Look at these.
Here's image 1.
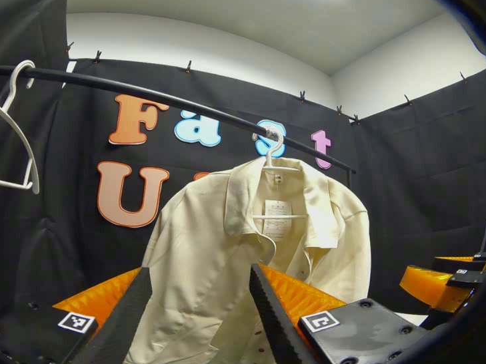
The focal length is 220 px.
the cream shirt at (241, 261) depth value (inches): 12.7
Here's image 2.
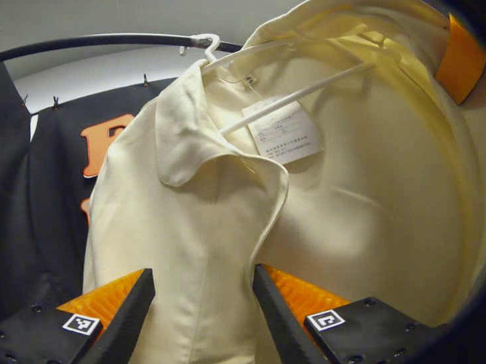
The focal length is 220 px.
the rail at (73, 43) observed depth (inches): 5.5
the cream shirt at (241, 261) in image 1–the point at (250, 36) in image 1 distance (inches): 82.9
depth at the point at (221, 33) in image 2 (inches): 60.1
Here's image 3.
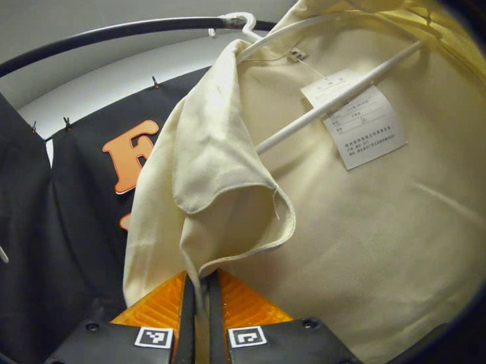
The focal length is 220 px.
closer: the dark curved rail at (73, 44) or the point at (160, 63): dark curved rail at (73, 44)
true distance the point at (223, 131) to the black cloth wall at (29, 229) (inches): 34.4
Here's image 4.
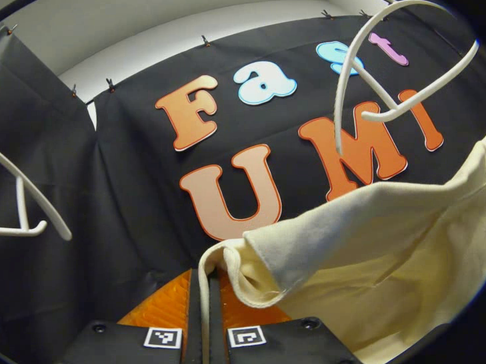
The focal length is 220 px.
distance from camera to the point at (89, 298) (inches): 16.2
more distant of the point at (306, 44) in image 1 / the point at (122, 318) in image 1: point at (306, 44) in image 1
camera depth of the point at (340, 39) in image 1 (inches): 59.5
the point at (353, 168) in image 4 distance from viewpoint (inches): 24.2
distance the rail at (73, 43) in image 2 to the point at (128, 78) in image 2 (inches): 53.0
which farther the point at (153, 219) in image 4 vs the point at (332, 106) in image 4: point at (153, 219) in image 4
